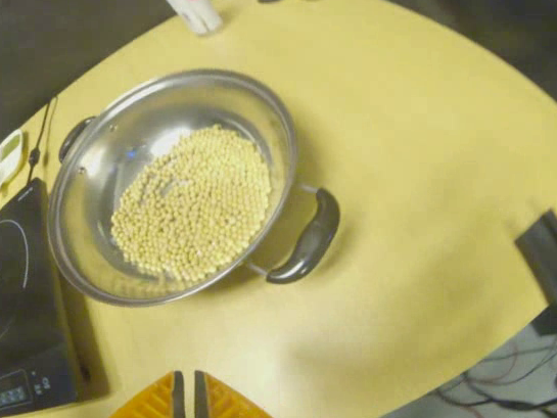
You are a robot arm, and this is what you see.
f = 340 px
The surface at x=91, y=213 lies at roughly 13 in from the camera.
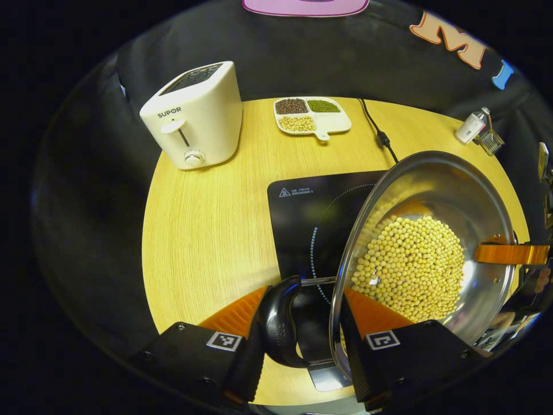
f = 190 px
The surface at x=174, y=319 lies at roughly 7 in from the camera.
